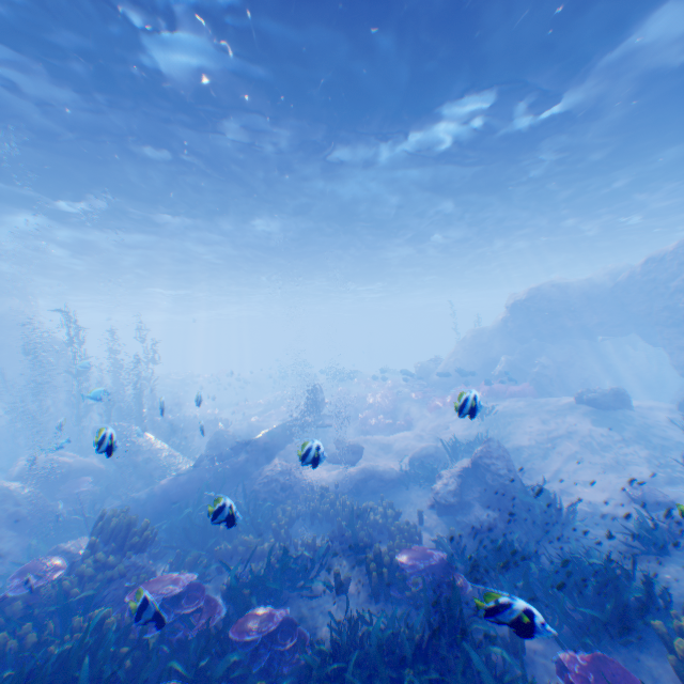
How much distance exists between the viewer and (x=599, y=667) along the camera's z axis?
182 inches

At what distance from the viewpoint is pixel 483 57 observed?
8875mm

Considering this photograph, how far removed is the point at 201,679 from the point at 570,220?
89.6 ft

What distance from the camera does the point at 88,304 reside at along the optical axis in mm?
41969

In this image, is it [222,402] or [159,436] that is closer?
[159,436]

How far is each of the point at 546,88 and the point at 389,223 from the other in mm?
11046

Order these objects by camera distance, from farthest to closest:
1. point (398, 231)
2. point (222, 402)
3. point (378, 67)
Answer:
point (222, 402)
point (398, 231)
point (378, 67)

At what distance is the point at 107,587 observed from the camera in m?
7.00

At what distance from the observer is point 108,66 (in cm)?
845

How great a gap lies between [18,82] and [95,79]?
1941mm

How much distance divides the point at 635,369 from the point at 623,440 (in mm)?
17881

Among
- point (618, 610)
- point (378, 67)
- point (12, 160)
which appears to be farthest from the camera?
point (12, 160)

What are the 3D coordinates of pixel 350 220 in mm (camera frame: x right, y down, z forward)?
(463, -7011, 19766)

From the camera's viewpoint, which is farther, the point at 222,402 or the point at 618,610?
the point at 222,402

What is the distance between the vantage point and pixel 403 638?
571 cm

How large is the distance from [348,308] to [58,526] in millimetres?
55936

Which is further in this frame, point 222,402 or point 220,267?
point 222,402

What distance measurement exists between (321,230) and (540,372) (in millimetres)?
15755

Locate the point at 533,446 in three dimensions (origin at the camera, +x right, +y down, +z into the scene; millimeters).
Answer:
(7603, 4130, 13555)

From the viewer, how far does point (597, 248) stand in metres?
30.1

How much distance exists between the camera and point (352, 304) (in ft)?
191

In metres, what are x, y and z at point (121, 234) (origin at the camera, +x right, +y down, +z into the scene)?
(-12.69, -6.18, 19.67)

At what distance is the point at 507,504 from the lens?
1031cm
